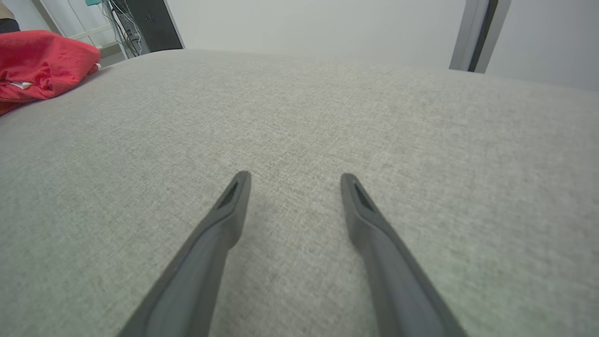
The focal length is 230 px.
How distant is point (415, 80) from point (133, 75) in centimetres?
36.1

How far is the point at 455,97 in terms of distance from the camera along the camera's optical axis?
0.541 ft

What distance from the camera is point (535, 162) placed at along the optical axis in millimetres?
108

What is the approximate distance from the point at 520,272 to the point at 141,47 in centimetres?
227.9

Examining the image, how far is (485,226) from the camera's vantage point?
86mm

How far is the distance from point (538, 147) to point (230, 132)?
182mm

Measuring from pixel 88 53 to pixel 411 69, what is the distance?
1.506ft

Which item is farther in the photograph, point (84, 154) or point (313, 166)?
point (84, 154)

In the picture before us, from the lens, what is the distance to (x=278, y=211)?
10.5 cm

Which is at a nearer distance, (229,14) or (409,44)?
(409,44)

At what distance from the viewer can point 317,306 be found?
2.92 inches

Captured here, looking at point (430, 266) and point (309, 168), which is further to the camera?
point (309, 168)

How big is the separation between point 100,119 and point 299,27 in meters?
0.532

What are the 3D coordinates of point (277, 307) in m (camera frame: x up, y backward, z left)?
(-0.047, -0.076, 0.007)

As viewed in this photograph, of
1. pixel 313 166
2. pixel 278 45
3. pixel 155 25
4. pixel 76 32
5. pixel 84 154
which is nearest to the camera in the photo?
pixel 313 166

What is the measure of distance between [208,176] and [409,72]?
19.6cm

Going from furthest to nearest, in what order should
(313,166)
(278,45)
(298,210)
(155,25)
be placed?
1. (155,25)
2. (278,45)
3. (313,166)
4. (298,210)

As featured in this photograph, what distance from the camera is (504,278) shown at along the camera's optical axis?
7.2 centimetres

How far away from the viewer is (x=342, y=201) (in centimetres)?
10.5

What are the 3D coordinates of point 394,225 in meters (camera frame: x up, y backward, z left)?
(-0.024, -0.092, -0.038)

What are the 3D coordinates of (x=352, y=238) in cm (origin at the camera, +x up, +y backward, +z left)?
(-2.7, -8.4, -2.0)

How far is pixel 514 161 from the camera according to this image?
11.0 centimetres

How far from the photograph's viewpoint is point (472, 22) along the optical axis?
39.8 centimetres
